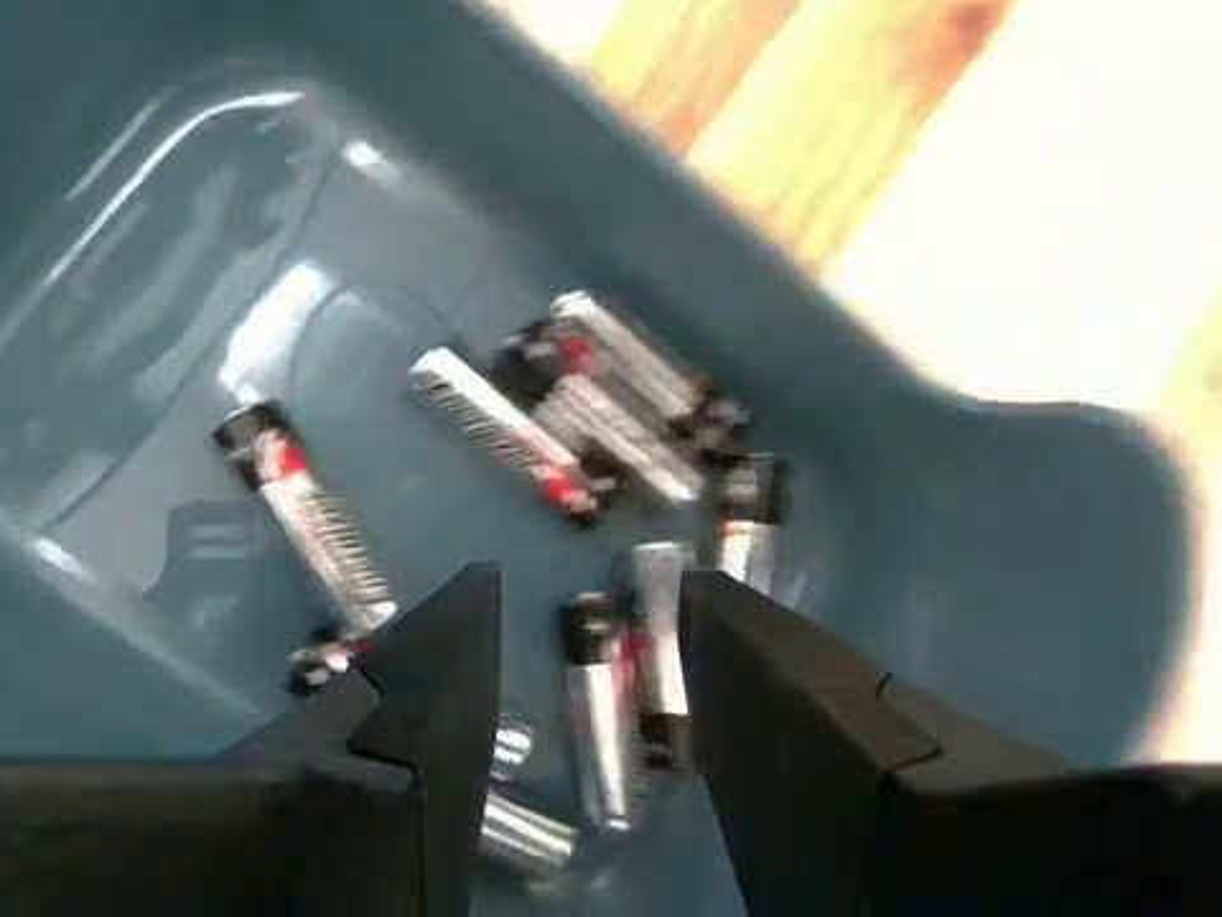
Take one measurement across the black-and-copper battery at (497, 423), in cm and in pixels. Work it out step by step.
Real span ≈ 4.8 cm
Opposite edges: (419, 362), (603, 507)
Apparent span = √((603 − 419)² + (507 − 362)²) = 234 px
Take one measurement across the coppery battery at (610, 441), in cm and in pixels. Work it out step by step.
Real span ≈ 5.0 cm
Opposite edges: (505, 342), (679, 506)
Apparent span = √((679 − 505)² + (506 − 342)²) = 239 px
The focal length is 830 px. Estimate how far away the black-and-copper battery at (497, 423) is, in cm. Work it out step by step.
Distance = focal length × real span ÷ apparent span = 830 × 4.8 ÷ 234 = 17.0 cm
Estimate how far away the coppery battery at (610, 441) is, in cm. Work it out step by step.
Distance = focal length × real span ÷ apparent span = 830 × 5.0 ÷ 239 = 17.4 cm
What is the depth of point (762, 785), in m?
0.08
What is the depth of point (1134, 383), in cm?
21.2
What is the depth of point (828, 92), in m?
0.20
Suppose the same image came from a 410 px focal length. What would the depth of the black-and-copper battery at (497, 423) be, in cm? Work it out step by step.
Distance = focal length × real span ÷ apparent span = 410 × 4.8 ÷ 234 = 8.4 cm
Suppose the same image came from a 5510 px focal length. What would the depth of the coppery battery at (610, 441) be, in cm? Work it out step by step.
Distance = focal length × real span ÷ apparent span = 5510 × 5.0 ÷ 239 = 115.3 cm
